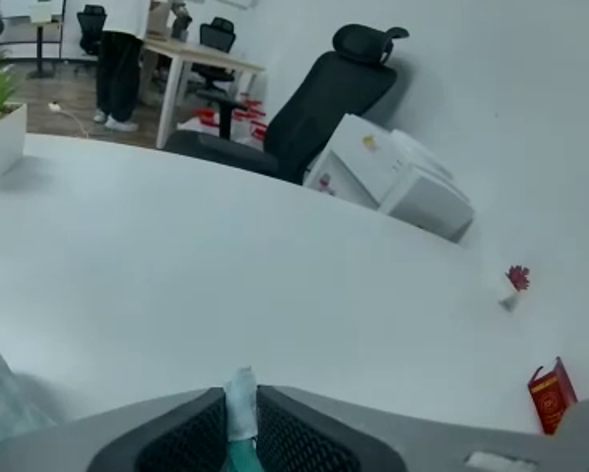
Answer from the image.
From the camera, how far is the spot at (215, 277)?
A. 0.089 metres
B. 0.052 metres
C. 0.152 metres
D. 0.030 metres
C. 0.152 metres
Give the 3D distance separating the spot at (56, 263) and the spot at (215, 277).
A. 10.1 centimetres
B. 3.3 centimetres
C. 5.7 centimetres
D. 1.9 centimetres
A. 10.1 centimetres
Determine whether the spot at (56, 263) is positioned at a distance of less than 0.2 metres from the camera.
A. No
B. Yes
B. Yes
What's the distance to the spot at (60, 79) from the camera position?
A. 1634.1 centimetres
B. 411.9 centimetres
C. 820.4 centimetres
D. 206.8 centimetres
D. 206.8 centimetres
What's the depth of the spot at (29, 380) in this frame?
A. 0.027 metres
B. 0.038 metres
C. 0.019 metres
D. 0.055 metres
D. 0.055 metres
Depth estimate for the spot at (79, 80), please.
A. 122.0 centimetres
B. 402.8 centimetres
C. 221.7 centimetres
C. 221.7 centimetres
